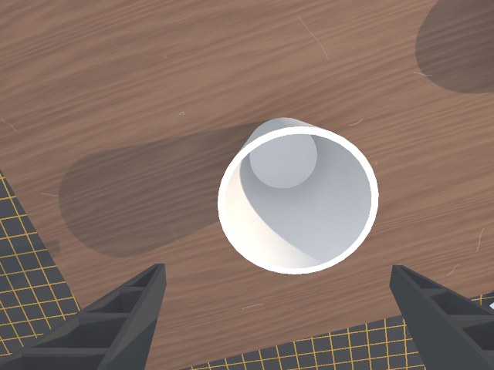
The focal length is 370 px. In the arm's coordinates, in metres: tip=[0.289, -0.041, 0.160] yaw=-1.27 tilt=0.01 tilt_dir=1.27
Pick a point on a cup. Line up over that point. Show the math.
Cup: at (297, 197)
Spot straight below the gripper: (265, 162)
Error right in the picture: about 0.020 m
Error up in the picture: about -0.019 m
Picture right, in the arm's axes = (cos(yaw), sin(yaw)) = (cos(-1.27), sin(-1.27)) = (0.296, -0.955)
Picture up, in the arm's axes = (-sin(yaw), cos(yaw)) = (0.955, 0.296)
Move = error right * picture right + error up * picture up = 0.020 * (0.296, -0.955) + (-0.019) * (0.955, 0.296) = (-0.012, -0.025) m
Target = tip + move = (0.289, -0.041) + (-0.012, -0.025) = (0.277, -0.066) m
Distance to move = sqrt((-0.012)^2 + (-0.025)^2) = 0.028 m
Lined up to begin with (within 0.02 m)? 0.028 >= 0.02, so no
